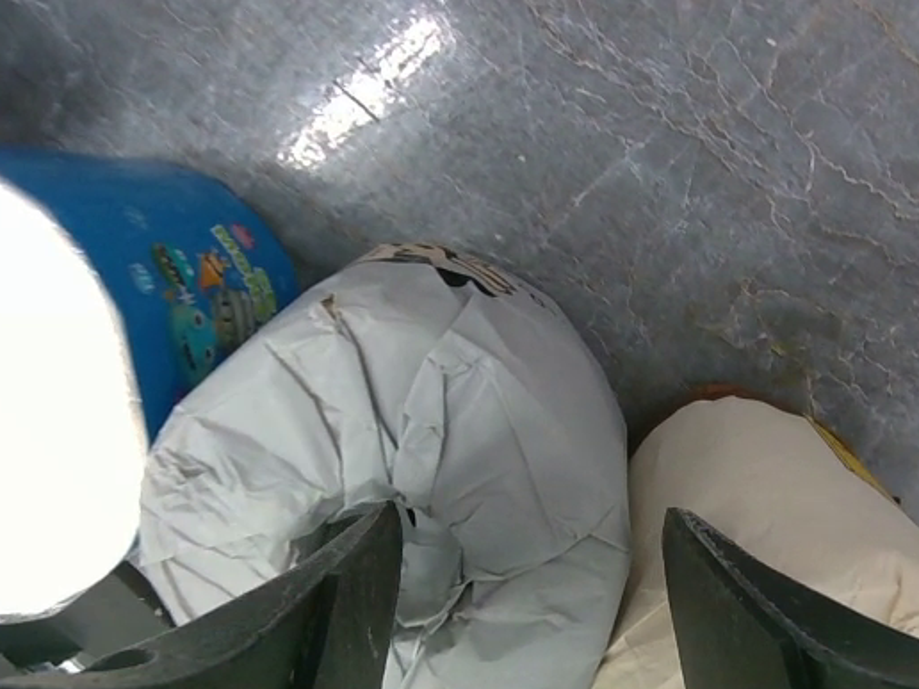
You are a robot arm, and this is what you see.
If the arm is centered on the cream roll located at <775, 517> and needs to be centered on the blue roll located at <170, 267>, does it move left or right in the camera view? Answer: left
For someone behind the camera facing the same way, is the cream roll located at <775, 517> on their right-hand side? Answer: yes
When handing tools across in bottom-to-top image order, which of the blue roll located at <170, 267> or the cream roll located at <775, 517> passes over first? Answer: the cream roll
